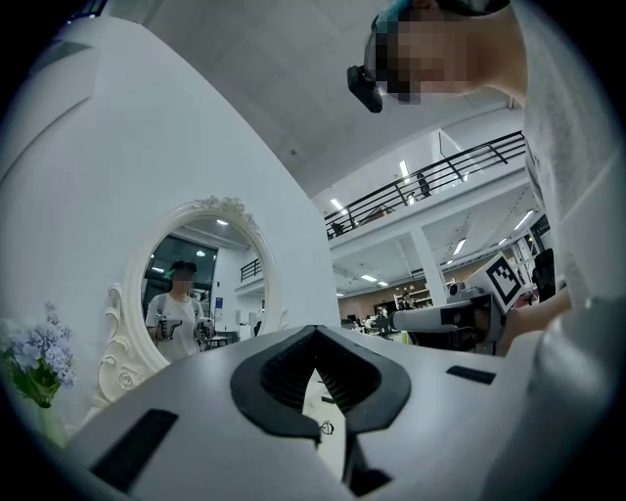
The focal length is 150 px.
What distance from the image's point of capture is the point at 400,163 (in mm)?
3981

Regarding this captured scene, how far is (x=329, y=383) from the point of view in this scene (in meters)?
0.081

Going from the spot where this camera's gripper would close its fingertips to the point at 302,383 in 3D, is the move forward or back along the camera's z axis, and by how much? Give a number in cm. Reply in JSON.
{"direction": "back", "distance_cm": 2.8}

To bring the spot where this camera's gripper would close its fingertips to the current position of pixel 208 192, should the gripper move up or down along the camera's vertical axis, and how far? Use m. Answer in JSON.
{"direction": "up", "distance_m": 0.290}

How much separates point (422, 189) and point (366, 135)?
7.171 ft

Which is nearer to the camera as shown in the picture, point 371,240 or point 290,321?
point 290,321

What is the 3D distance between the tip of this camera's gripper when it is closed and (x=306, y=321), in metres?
0.680

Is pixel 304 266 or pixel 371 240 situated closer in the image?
pixel 304 266

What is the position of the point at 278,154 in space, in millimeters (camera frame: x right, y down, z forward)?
(-1059, -2941, 3896)

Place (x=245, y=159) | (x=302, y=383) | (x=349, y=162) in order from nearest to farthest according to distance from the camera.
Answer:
(x=302, y=383) < (x=245, y=159) < (x=349, y=162)

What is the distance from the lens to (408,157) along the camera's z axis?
12.347ft

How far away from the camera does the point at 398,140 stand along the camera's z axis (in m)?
3.403

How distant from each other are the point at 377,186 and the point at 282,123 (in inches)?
141.90

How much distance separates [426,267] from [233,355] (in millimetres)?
2916

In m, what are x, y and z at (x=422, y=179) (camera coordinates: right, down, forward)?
(2.604, -1.739, 2.865)

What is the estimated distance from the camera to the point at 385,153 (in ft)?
12.312

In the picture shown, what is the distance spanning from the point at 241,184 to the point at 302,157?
4.206 metres

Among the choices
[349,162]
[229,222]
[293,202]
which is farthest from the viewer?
[349,162]

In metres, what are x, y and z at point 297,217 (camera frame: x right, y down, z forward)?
(-0.112, -0.243, 1.029)

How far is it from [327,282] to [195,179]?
0.996 m

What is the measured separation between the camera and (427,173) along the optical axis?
2.981m

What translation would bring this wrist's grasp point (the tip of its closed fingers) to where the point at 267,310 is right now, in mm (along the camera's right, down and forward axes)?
(-198, 191, 463)

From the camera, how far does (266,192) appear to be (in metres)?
0.811

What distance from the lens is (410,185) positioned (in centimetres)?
306.0

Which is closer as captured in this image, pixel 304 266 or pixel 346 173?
pixel 304 266

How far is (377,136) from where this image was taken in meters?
3.408

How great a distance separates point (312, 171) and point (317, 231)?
398.2 centimetres
